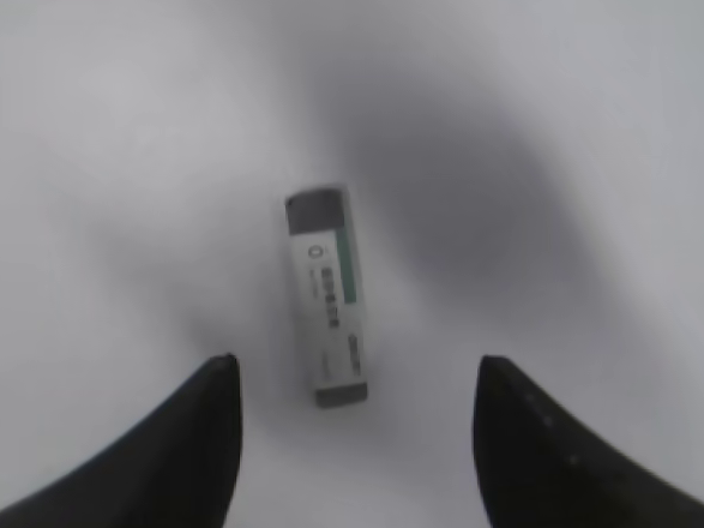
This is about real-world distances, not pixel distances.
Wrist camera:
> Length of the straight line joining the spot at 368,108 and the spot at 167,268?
Best guess: 0.072 m.
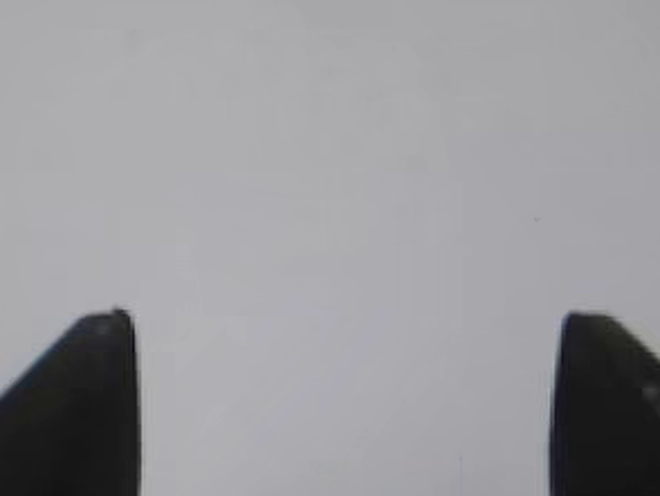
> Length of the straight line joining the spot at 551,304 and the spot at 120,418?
Best guess: 0.283 m.
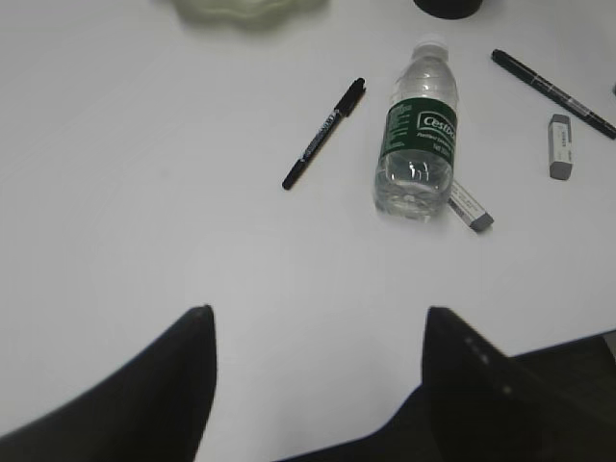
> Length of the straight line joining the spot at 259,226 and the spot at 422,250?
Best guess: 0.132 m.
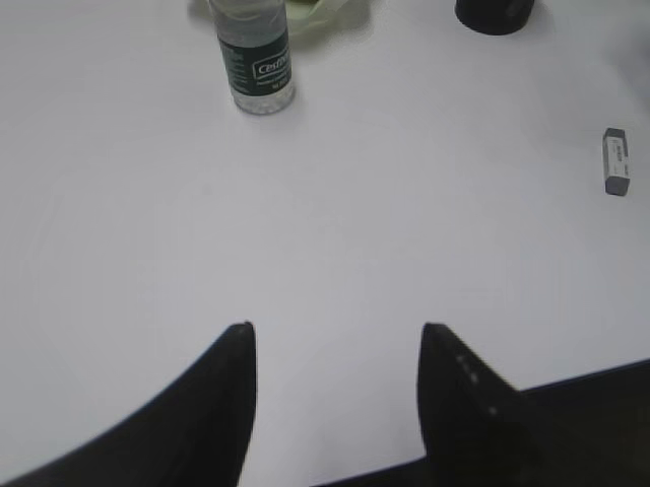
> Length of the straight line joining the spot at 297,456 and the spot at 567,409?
Best guess: 0.175 m.
